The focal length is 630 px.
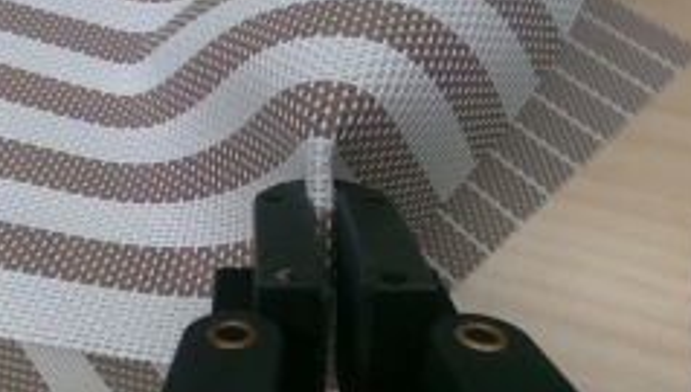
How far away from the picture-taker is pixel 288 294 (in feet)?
0.24

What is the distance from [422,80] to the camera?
13.2 centimetres

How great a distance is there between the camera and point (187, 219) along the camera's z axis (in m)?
0.16

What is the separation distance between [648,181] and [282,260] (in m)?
0.14

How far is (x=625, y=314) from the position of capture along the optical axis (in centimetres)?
16.7

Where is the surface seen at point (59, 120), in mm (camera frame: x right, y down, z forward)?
(-85, -22, 177)

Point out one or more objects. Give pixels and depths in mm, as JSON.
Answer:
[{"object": "bent mat", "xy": [120, 114], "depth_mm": 178}]

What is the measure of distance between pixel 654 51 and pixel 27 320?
200 millimetres

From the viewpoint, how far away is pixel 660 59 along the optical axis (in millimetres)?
209

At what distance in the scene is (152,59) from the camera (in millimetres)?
183

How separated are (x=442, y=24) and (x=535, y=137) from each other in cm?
6.9

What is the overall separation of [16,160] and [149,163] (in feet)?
0.13

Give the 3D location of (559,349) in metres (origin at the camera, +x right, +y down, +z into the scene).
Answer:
(0.051, 0.037, 0.162)

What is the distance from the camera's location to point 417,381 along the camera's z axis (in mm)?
78

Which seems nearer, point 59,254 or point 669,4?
point 59,254

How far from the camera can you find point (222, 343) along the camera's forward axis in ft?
0.22

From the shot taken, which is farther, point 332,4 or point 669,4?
point 669,4

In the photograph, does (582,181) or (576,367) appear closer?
(576,367)
